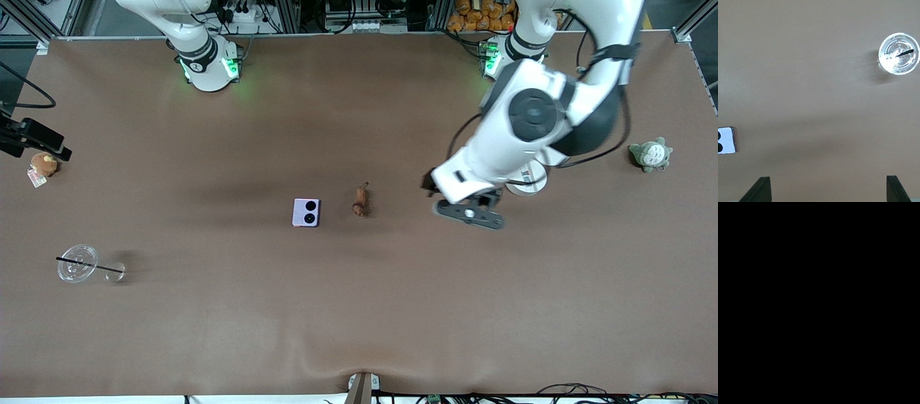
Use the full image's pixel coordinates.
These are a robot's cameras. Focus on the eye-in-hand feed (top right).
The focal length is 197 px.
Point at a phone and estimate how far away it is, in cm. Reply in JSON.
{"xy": [723, 140], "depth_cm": 62.4}
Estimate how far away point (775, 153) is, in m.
0.639
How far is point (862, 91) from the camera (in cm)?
60.7
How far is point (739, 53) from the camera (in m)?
0.609
